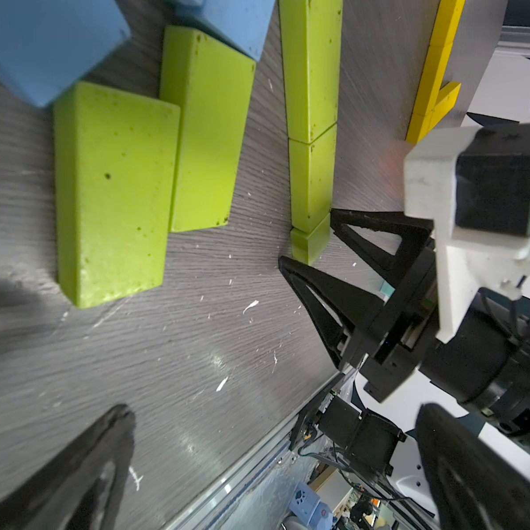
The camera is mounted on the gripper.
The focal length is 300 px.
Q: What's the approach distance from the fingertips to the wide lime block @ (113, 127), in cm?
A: 2.4
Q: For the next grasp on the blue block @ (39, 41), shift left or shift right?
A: left
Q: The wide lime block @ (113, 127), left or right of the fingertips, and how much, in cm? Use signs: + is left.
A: +4.2
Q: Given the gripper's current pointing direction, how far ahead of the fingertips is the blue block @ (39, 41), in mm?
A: 12
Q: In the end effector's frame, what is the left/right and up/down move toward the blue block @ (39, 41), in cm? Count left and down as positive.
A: +4.8, -9.7
